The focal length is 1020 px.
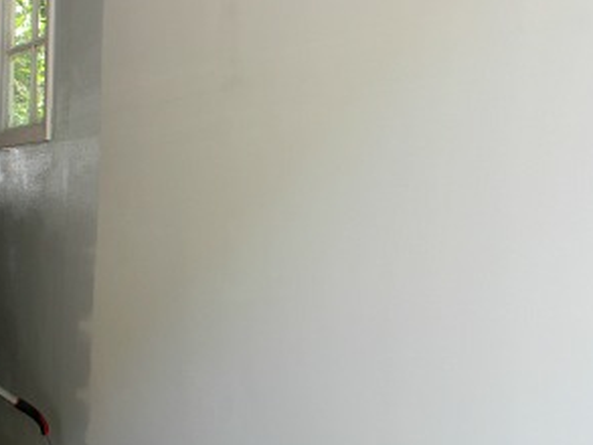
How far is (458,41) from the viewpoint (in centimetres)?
195

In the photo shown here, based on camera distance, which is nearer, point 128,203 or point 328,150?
point 328,150

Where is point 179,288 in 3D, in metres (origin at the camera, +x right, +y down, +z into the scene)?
(-0.31, 0.17, 2.66)

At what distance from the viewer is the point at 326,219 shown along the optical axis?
222 cm

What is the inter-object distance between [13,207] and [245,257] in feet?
4.78

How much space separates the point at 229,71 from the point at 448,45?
70 cm

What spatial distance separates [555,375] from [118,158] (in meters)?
1.60

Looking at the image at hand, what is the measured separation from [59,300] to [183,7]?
1096 millimetres

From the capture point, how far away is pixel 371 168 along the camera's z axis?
2.12m

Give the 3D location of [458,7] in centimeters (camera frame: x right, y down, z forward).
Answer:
(30, -40, 195)

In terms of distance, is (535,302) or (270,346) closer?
(535,302)

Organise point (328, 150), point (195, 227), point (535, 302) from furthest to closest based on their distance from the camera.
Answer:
point (195, 227), point (328, 150), point (535, 302)

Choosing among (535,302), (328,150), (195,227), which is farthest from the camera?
(195,227)

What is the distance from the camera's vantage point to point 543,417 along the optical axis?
1.77m

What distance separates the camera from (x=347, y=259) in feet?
7.09

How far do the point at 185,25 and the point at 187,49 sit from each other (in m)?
0.07

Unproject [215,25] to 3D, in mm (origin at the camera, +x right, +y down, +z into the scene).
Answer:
(-204, -491, 2565)

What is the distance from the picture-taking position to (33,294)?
11.2ft

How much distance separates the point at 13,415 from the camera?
3.52 m

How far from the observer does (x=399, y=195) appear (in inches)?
80.6

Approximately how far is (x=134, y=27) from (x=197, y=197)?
0.61 meters

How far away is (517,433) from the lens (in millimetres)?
1806

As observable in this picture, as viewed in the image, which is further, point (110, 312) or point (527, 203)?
point (110, 312)
